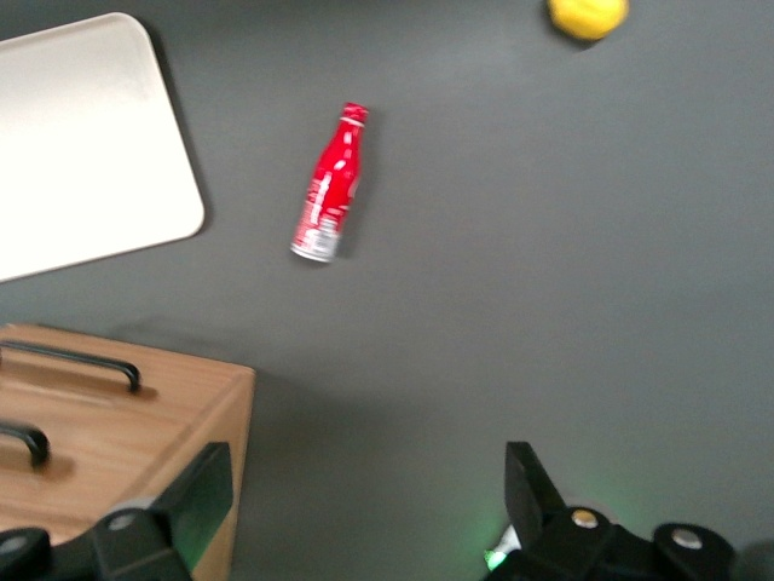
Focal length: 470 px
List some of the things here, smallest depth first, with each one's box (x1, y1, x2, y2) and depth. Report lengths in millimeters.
1. wooden drawer cabinet: [0, 326, 255, 581]; 417 mm
2. red bottle: [291, 103, 368, 261]; 546 mm
3. white tray: [0, 13, 204, 281]; 572 mm

